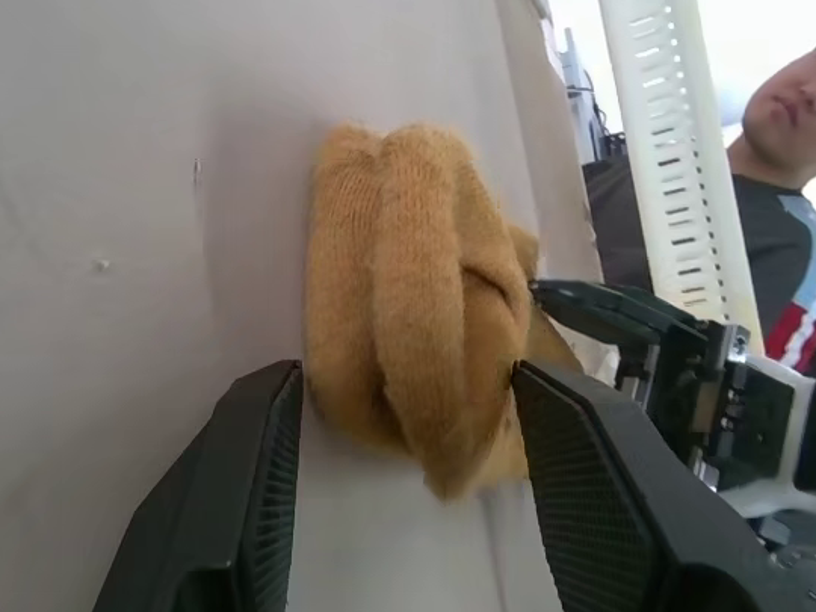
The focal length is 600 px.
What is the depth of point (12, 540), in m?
0.06
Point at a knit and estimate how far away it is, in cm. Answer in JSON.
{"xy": [420, 313], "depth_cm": 9.1}
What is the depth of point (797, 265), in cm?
83.8
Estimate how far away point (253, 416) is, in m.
0.08
